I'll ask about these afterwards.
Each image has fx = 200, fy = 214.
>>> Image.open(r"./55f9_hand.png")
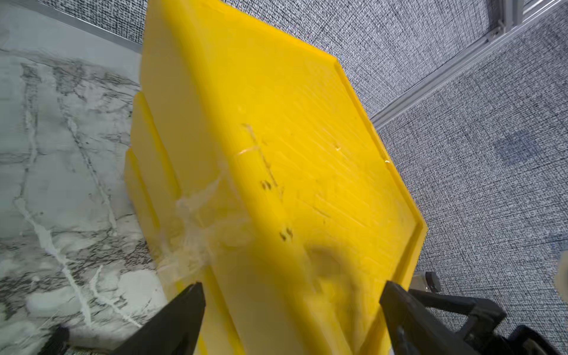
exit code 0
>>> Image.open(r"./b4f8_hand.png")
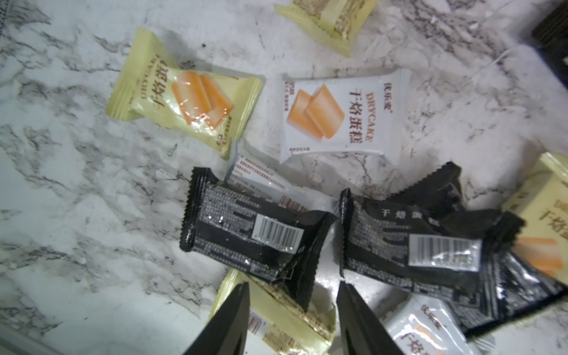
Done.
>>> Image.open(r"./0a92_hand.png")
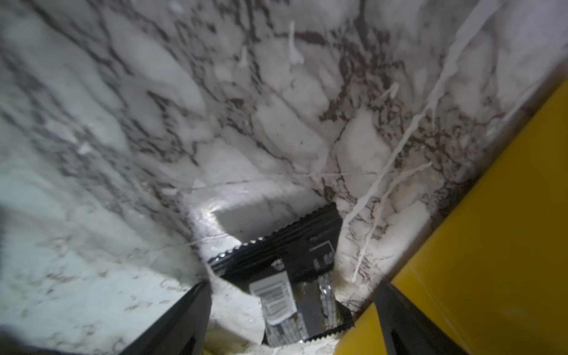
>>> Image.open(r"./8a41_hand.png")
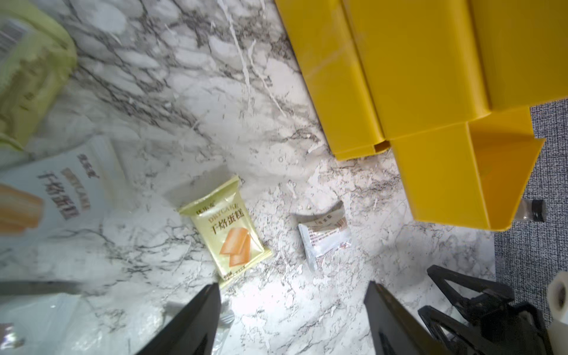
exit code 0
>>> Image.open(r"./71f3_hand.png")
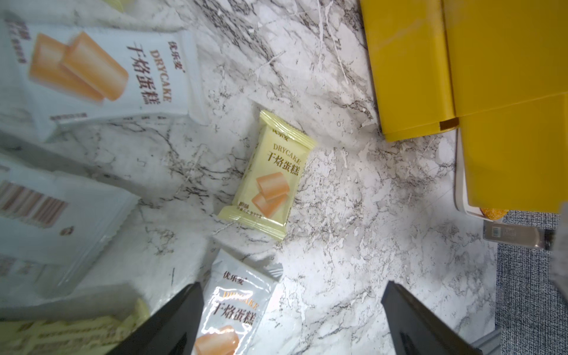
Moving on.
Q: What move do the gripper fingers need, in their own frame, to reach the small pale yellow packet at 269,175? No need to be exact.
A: left by 2 cm, up by 3 cm, forward by 7 cm
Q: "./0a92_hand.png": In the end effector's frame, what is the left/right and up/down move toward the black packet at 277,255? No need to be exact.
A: left by 1 cm, up by 3 cm
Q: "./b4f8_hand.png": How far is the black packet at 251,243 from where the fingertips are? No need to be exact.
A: around 3 cm
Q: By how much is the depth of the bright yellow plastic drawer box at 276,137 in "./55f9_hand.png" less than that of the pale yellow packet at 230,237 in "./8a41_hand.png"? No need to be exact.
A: 7 cm
